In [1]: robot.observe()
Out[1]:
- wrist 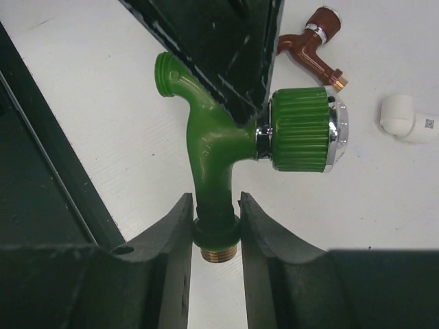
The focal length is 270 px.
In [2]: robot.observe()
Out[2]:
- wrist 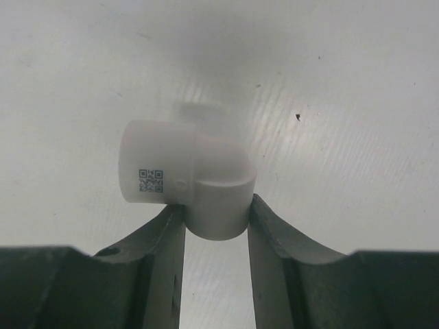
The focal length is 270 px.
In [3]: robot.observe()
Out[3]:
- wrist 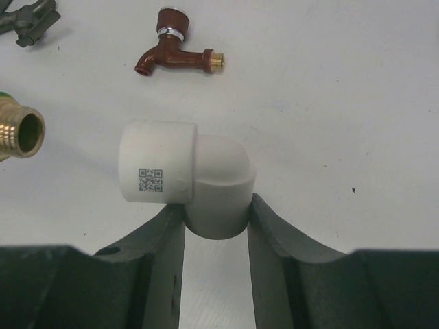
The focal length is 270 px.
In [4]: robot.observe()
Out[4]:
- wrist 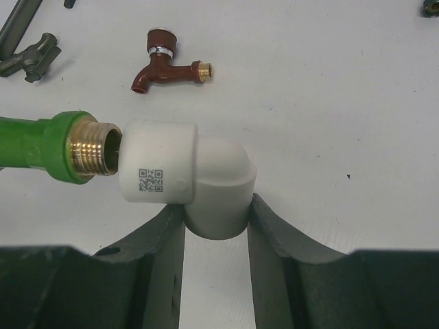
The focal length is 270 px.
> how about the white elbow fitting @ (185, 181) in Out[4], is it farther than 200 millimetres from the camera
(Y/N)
N
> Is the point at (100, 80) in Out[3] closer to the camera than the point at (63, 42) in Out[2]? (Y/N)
N
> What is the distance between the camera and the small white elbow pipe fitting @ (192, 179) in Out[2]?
109 millimetres
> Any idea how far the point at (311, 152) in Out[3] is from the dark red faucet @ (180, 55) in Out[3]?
186 millimetres
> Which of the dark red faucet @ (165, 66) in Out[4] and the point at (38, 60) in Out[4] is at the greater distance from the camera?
The point at (38, 60) in Out[4]
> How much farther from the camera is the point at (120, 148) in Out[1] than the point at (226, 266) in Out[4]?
53 millimetres
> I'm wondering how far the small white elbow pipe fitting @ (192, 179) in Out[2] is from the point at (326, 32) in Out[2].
145 millimetres
